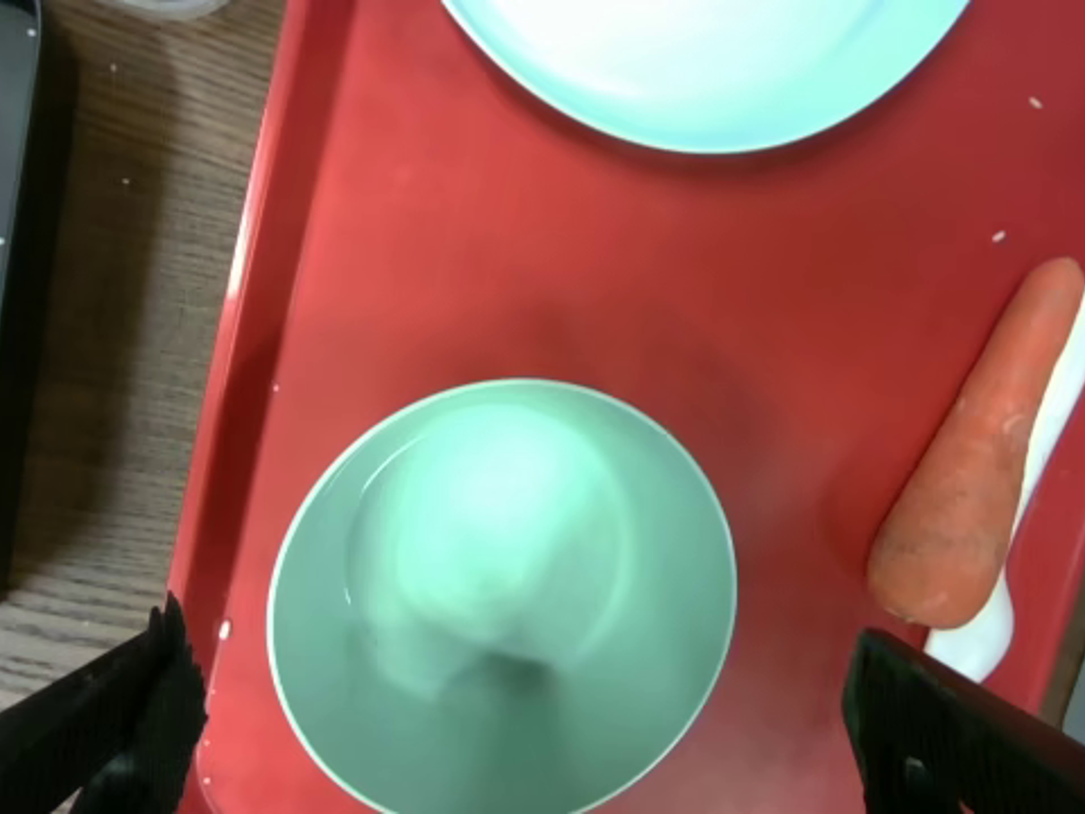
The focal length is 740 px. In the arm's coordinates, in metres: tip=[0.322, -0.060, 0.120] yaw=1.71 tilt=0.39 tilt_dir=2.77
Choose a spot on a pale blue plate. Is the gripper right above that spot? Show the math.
Pale blue plate: at (690, 75)
Going straight down, the gripper lands at: (433, 474)
Offset right in the image ≈ 0.076 m
Offset up in the image ≈ 0.120 m
Image right, in the arm's axes = (cos(yaw), sin(yaw)) = (cos(1.71), sin(1.71)) = (-0.139, 0.990)
Image up, in the arm's axes = (-sin(yaw), cos(yaw)) = (-0.990, -0.139)
Move = offset right × image right + offset up × image up = 0.076 × (-0.139, 0.990) + 0.120 × (-0.990, -0.139) = (-0.129, 0.059) m
Goal = tip + move = (0.322, -0.060) + (-0.129, 0.059) = (0.193, -0.001) m
Length of the move = √((-0.129)² + 0.059²) = 0.142 m
Lined up (within 0.02 m)? 0.142 ≥ 0.02, so no
